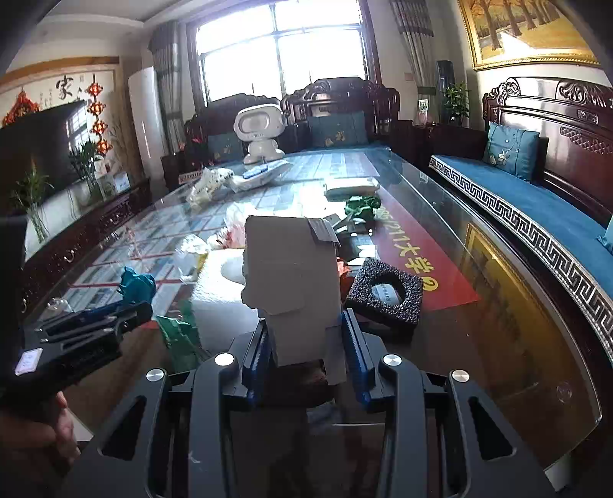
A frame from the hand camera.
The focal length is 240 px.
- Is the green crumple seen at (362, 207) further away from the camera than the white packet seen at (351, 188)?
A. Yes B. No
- B
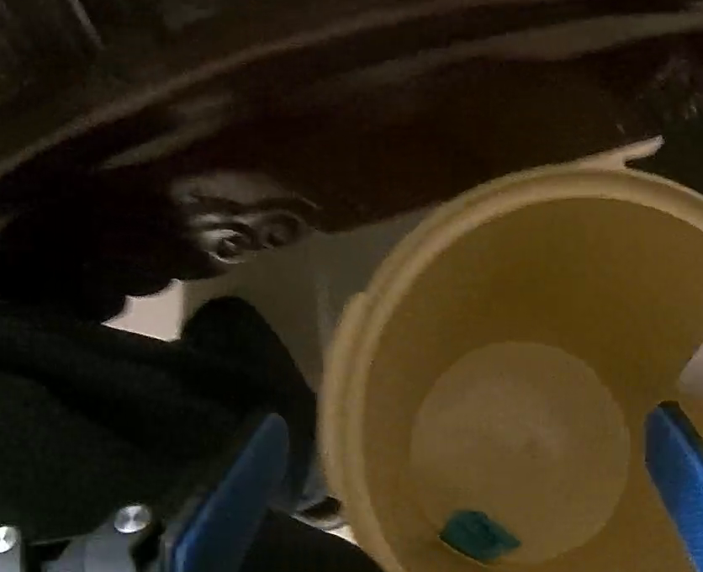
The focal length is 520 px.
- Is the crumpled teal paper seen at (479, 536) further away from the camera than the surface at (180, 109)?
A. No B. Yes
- B
